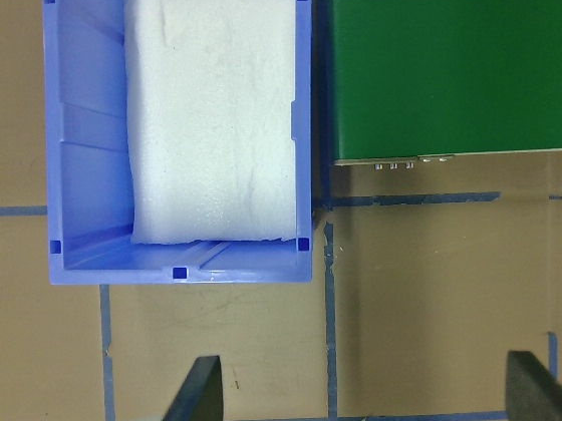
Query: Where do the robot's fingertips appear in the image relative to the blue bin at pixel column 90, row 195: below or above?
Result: In the image, the robot's fingertips are below the blue bin at pixel column 90, row 195.
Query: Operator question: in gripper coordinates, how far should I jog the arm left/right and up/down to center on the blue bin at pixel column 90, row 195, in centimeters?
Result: Go 21.3 centimeters left and 3.2 centimeters up.
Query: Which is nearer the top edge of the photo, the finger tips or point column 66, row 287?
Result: Point column 66, row 287 is closer to the top edge than the finger tips.
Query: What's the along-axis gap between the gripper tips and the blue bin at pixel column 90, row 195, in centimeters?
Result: About 23.9 centimeters along the axis.
